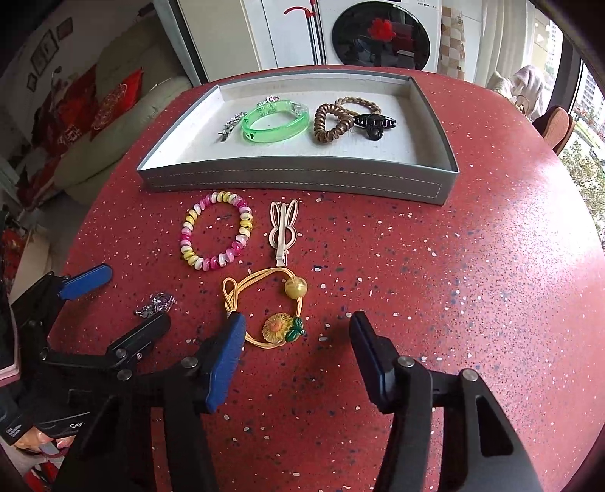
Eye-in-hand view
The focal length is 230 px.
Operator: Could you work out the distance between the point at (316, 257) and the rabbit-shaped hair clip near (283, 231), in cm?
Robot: ~3.0 centimetres
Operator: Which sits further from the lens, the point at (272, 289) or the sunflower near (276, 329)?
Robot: The point at (272, 289)
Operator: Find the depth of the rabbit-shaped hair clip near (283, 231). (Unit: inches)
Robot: ~6.4 inches
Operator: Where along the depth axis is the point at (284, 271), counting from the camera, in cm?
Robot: ~14.1 centimetres
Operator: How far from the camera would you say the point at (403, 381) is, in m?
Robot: ~0.066 metres
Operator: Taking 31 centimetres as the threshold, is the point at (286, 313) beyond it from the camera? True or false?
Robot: False
